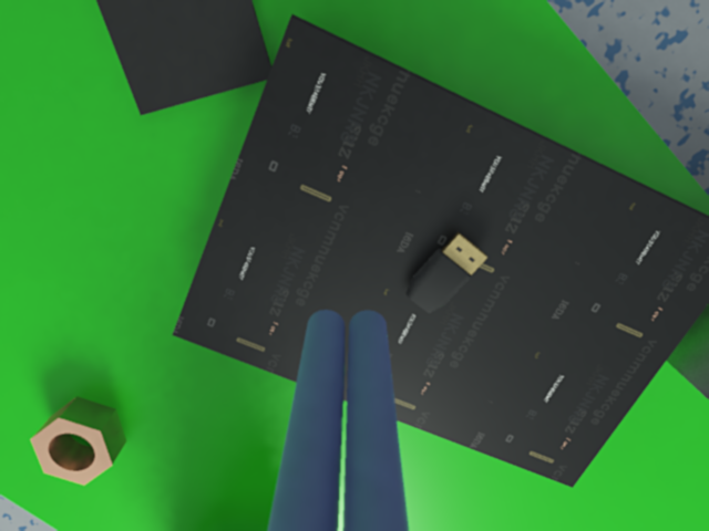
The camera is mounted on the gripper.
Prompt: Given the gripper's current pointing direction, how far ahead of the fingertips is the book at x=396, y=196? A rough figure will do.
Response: roughly 9 cm

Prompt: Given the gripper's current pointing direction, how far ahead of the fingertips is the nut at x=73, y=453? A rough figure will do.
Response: roughly 10 cm

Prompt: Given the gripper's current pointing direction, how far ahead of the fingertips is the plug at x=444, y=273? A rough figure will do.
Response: roughly 8 cm

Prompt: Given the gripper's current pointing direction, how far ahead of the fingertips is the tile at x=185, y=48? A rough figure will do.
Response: roughly 11 cm

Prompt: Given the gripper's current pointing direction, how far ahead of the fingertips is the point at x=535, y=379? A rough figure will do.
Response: roughly 9 cm

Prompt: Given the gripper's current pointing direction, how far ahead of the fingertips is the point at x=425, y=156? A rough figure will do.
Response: roughly 9 cm

